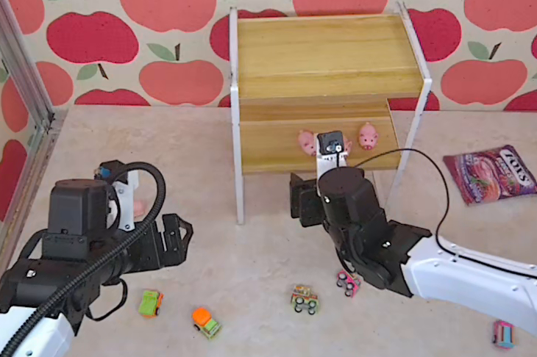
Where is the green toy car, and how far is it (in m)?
(150, 306), 0.918 m
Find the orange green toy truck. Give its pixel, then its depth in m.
(202, 319), 0.892 m
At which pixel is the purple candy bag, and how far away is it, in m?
(499, 172), 1.089 m
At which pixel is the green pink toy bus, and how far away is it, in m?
(302, 300), 0.918 m
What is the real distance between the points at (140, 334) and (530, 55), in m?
0.970
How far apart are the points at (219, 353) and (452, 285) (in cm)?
45.5
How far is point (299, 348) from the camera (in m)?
0.892
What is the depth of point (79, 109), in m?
1.258
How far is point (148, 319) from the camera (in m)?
0.926
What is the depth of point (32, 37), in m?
1.107
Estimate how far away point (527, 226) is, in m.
1.046
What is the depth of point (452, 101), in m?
1.256
